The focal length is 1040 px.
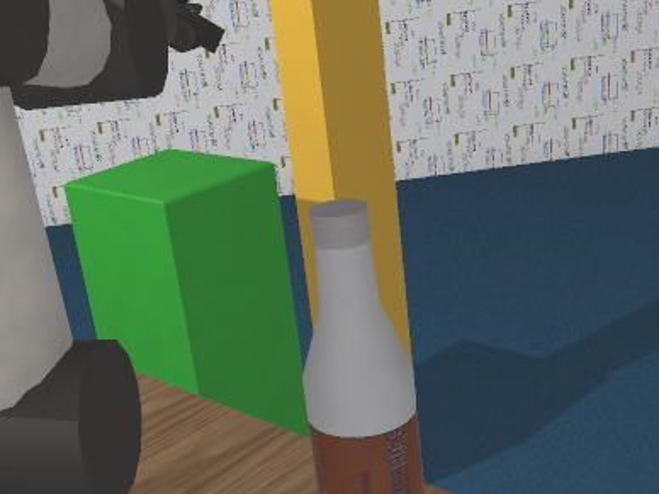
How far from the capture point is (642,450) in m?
1.860

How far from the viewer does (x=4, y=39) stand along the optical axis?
472 millimetres

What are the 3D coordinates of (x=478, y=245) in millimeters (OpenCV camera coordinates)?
(420, -3, 2965)

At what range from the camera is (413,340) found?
94.94 inches

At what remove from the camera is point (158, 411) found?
840 mm

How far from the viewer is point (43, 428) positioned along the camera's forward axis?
0.521m

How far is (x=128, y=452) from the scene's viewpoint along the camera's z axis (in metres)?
0.583

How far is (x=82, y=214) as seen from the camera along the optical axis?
159.8 cm

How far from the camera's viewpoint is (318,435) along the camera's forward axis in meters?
0.550

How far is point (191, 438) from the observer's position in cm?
79.1

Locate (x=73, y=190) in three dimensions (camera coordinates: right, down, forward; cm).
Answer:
(-39.4, -8.6, 159.3)
